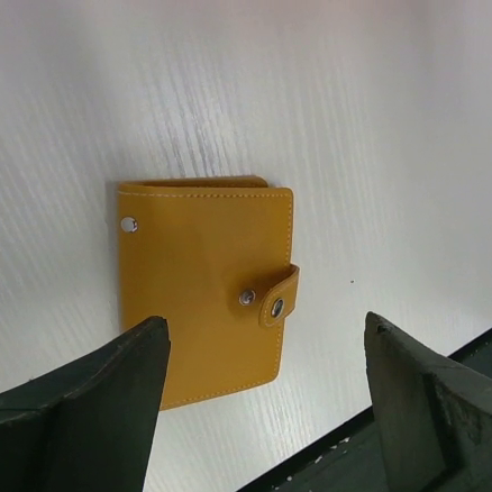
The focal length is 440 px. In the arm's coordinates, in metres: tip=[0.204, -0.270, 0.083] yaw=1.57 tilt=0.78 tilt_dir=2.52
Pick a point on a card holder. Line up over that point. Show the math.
Card holder: at (202, 292)
Where the gripper would land: (202, 285)
Gap right in the image ≈ 0.000 m
Gap up in the image ≈ -0.004 m
Image right, in the arm's axes = (cos(yaw), sin(yaw)) = (cos(1.57), sin(1.57)) = (0.001, 1.000)
Image up, in the arm's axes = (-sin(yaw), cos(yaw)) = (-1.000, 0.001)
Move = gap right * image right + gap up * image up = 0.000 * (0.001, 1.000) + (-0.004) * (-1.000, 0.001) = (0.004, 0.000) m
Goal = tip + move = (0.204, -0.270) + (0.004, 0.000) = (0.208, -0.270) m
Distance to move = sqrt(0.004^2 + 0.000^2) = 0.004 m
Already lined up (within 0.02 m)? 0.004 < 0.02, so yes
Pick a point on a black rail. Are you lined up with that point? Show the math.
Black rail: at (346, 472)
Where the gripper would land: (202, 285)
Gap right in the image ≈ 0.105 m
Gap up in the image ≈ -0.156 m
Image right, in the arm's axes = (cos(yaw), sin(yaw)) = (cos(1.57), sin(1.57)) = (0.001, 1.000)
Image up, in the arm's axes = (-sin(yaw), cos(yaw)) = (-1.000, 0.001)
Move = gap right * image right + gap up * image up = 0.105 * (0.001, 1.000) + (-0.156) * (-1.000, 0.001) = (0.156, 0.105) m
Goal = tip + move = (0.204, -0.270) + (0.156, 0.105) = (0.360, -0.165) m
Distance to move = sqrt(0.156^2 + 0.105^2) = 0.188 m
Lined up (within 0.02 m)? 0.188 >= 0.02, so no
